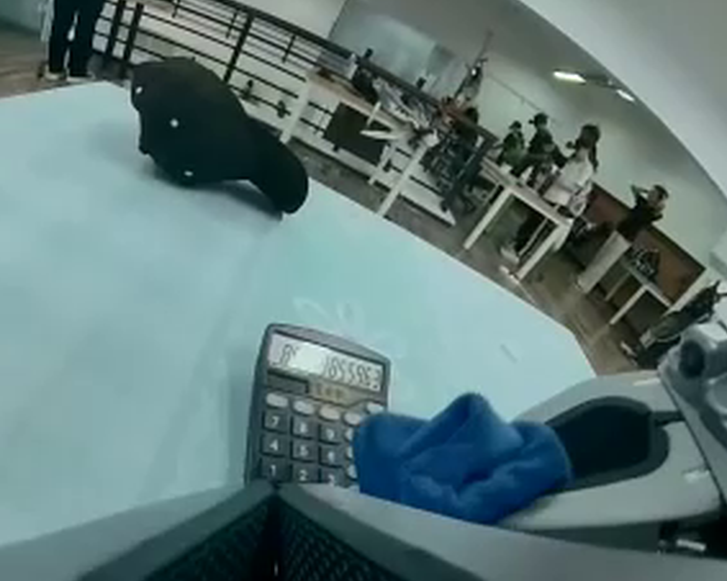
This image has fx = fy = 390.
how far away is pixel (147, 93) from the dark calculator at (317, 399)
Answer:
Around 383 millimeters, point to point.
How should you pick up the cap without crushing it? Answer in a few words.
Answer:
Pinch it gently by the brim.
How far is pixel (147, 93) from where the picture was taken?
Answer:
I'd say 368 millimeters.
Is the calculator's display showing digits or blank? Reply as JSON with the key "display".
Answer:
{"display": "showing digits"}
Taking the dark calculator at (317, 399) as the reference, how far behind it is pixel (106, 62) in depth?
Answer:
Roughly 2419 millimeters.
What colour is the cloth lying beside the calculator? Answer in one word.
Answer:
Blue
